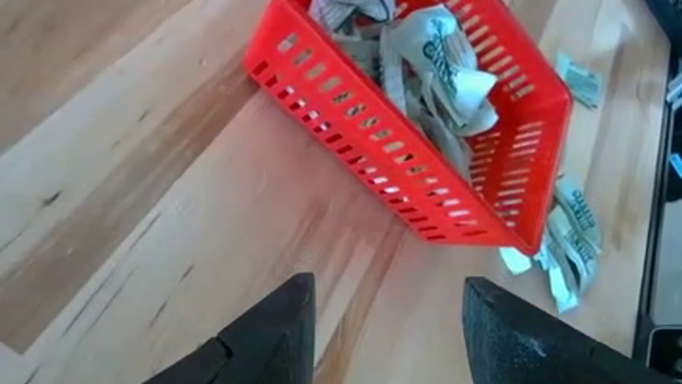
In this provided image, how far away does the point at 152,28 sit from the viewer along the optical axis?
199 millimetres

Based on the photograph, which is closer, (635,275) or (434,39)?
(434,39)

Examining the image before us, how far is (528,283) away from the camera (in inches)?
11.82

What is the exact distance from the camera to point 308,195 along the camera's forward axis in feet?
0.725

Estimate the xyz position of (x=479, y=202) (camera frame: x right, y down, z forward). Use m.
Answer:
(0.055, 0.004, 0.201)

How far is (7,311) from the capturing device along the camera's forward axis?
0.479 feet

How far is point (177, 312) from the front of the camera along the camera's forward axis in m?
0.174

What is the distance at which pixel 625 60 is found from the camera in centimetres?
49.4

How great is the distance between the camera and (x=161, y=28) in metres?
0.202

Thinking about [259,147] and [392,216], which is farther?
[392,216]

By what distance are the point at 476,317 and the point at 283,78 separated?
135 millimetres

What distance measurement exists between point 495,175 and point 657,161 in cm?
31.2

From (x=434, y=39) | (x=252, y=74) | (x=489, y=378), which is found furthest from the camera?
(x=434, y=39)

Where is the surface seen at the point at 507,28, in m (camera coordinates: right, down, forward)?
(0.085, -0.082, 0.258)

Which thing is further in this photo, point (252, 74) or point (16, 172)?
point (252, 74)

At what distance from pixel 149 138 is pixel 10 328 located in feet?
0.251

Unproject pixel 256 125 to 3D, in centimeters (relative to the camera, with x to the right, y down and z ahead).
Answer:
(-3.5, -2.8, 21.6)

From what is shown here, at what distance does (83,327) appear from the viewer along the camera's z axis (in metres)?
0.157

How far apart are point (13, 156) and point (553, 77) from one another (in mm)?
244

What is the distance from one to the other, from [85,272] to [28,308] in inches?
0.73

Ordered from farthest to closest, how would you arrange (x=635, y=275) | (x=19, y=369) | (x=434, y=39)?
(x=635, y=275) → (x=434, y=39) → (x=19, y=369)

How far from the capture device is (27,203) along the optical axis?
15.7cm

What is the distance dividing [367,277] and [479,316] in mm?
134
